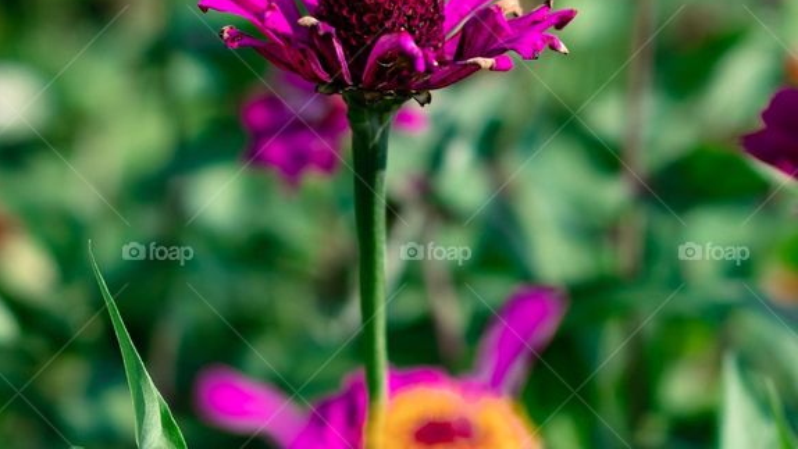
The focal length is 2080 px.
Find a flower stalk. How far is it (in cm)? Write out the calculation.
Pixel: (371, 242)
Endpoints: (369, 106), (374, 445)
Size in the image = sqrt((374 - 369)^2 + (445 - 106)^2) = 339 px
Real size: about 6.6 cm
Distance from the camera = focal length * real size / size in the image = 2080 * 6.6 / 339 = 40.5 cm
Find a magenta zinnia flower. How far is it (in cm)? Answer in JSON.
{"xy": [374, 10], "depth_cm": 41.1}
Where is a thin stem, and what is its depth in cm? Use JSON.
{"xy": [640, 85], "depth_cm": 57.1}
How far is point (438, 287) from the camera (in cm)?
57.7
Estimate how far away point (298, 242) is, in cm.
64.8
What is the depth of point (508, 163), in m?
0.591
